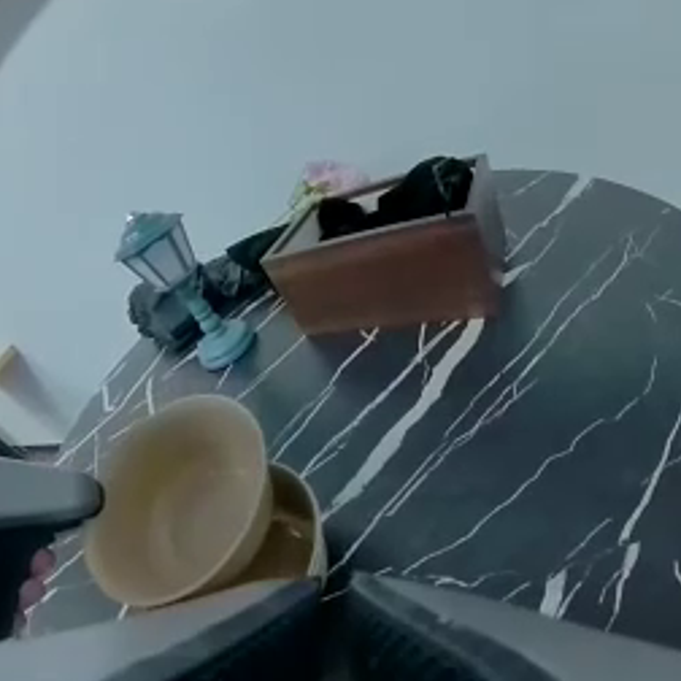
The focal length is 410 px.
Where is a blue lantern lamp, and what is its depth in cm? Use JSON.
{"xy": [155, 249], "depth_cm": 37.0}
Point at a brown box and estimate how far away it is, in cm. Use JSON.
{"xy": [431, 268], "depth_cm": 31.2}
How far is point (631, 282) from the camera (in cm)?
28.3
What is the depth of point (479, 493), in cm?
22.9
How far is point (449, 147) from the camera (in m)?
0.563
